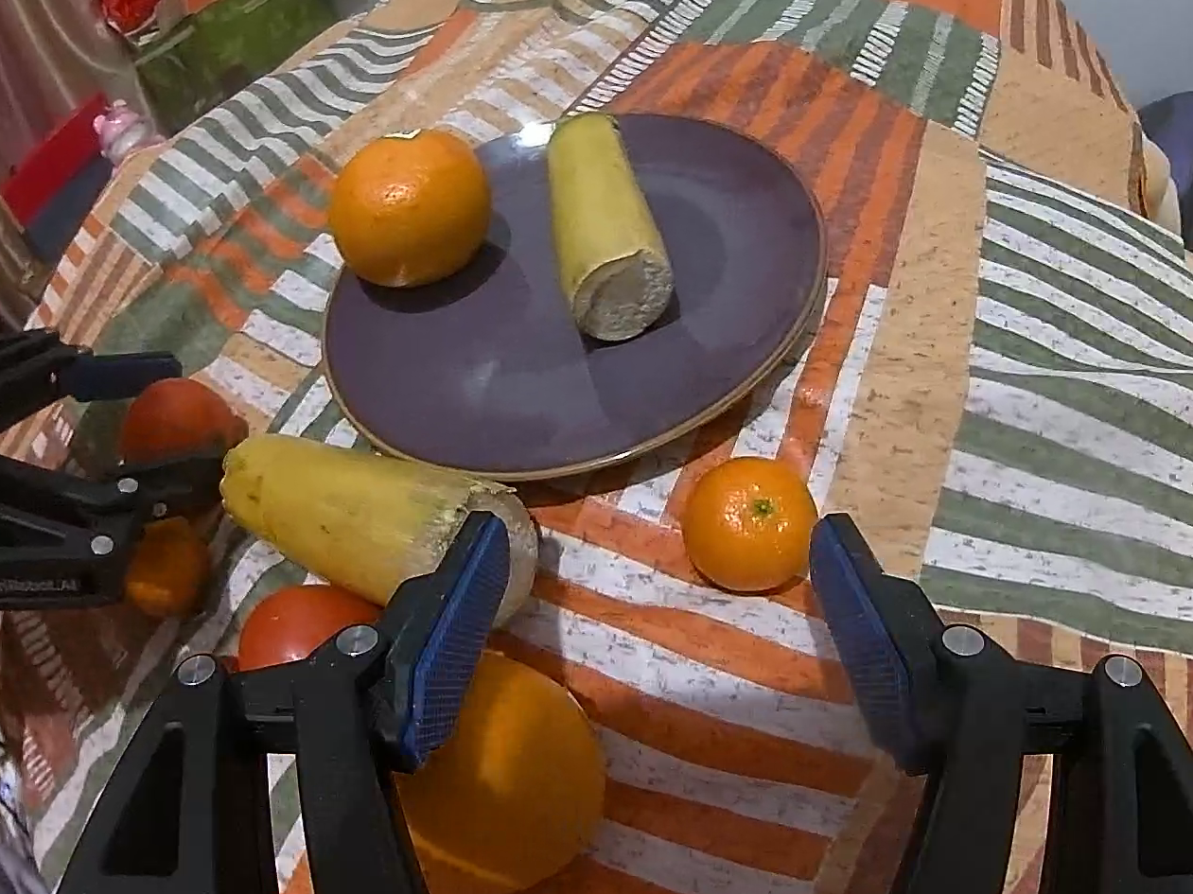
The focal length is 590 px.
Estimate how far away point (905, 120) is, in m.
0.290
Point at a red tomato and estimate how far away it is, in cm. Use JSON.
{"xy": [182, 424], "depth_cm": 15.6}
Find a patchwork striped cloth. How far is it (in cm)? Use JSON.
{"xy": [1052, 343], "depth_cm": 17.8}
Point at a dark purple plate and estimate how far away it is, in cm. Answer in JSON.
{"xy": [503, 400], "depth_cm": 18.7}
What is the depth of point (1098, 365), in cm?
17.1
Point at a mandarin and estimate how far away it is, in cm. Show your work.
Location: (749, 525)
Edge pixels: (733, 592), (760, 457)
Span in the image = √((760 − 733)² + (592 − 457)²) = 138 px
Physical span ≈ 3.4 cm
Distance = focal length × physical span / span in the image = 590 × 3.4 / 138 = 14.5 cm
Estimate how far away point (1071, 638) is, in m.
0.122
